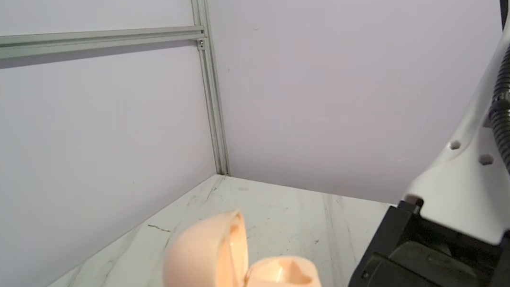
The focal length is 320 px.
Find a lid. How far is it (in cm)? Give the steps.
Position in the image: (207, 255)
Edge pixels: (164, 262), (243, 278)
Apparent span = sqrt((243 - 164)^2 + (278 - 262)^2) = 81 px
True span: about 1.9 cm
Depth = focal length * true span / apparent span = 320 * 1.9 / 81 = 7.5 cm
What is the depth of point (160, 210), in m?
0.84
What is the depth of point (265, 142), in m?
0.95
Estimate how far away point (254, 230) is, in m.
0.70
